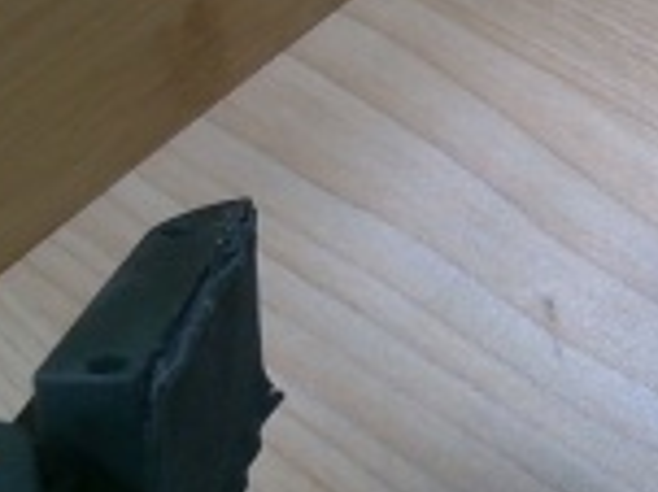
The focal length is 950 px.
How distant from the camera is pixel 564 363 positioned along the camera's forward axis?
0.137 metres

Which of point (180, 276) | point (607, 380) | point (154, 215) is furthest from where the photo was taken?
point (154, 215)

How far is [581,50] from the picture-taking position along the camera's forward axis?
16.6 cm

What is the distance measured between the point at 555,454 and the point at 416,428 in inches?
0.78

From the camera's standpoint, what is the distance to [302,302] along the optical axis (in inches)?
5.76

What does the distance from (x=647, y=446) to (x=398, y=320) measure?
4.0 cm

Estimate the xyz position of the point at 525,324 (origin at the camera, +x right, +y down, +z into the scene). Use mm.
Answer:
(30, 12, 141)

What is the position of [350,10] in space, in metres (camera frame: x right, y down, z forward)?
(0.004, -0.044, 0.176)

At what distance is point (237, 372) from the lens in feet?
0.292

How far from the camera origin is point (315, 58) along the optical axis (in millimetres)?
171

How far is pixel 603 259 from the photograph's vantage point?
0.145 m

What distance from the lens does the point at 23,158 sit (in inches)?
5.61

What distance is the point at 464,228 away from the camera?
0.150m

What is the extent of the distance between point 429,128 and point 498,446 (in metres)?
0.056

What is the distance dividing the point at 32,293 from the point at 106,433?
0.089m

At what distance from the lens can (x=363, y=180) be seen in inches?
6.16

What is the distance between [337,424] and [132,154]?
0.057 metres

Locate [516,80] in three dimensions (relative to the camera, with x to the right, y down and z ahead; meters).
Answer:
(0.033, -0.029, 0.164)

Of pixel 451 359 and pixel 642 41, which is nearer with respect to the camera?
pixel 451 359

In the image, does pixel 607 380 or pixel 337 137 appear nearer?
pixel 607 380

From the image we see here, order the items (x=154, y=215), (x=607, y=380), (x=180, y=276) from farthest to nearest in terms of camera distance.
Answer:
(x=154, y=215)
(x=607, y=380)
(x=180, y=276)

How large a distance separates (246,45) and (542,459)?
0.084 meters

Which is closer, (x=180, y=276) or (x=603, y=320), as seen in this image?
(x=180, y=276)
